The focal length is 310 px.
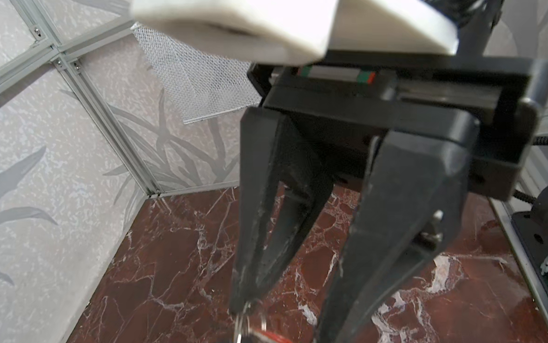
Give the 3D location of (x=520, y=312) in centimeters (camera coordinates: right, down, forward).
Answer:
(27.7, 15.0, 39.1)

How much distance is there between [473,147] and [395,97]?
0.086 feet

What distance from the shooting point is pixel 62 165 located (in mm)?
612

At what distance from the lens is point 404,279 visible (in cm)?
12.6

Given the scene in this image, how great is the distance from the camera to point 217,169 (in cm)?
79.6

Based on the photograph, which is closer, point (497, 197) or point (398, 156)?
point (398, 156)

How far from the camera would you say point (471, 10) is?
0.095 m

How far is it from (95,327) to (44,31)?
551 mm

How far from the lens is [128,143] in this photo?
76.6 cm

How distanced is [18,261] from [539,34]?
3.040 feet

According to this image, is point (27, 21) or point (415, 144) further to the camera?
point (27, 21)

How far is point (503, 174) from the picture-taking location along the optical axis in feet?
0.346

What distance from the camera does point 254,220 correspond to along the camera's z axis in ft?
0.393

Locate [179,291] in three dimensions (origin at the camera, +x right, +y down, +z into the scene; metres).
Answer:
(-0.173, 0.201, 0.542)

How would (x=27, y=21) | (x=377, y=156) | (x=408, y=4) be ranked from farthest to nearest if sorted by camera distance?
(x=27, y=21) > (x=377, y=156) > (x=408, y=4)

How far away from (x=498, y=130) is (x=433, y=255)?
4.9 centimetres

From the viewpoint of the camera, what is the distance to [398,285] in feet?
0.413

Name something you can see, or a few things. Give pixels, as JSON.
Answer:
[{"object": "keyring", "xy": [280, 342]}]
